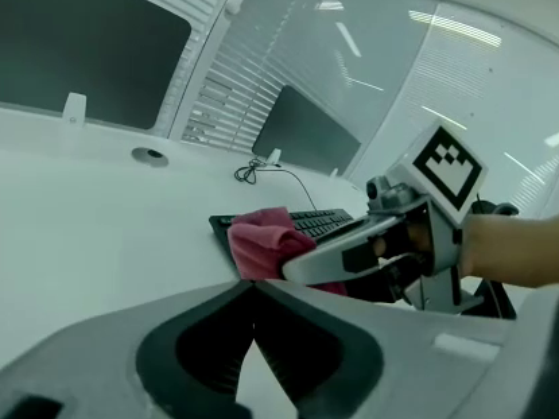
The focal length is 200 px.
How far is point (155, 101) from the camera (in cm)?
38.0
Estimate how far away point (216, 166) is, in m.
0.457
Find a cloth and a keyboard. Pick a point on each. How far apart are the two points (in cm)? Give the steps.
Cloth: pixel (266, 244), depth: about 15.5 cm
Keyboard: pixel (318, 225), depth: about 37.2 cm
Difference across the image: about 12.1 cm
Depth difference = 37.2 - 15.5 = 21.7 cm
Distance = sqrt(difference across the image^2 + depth difference^2) = sqrt(12.1^2 + 21.7^2) = 24.8 cm
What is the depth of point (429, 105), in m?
1.008
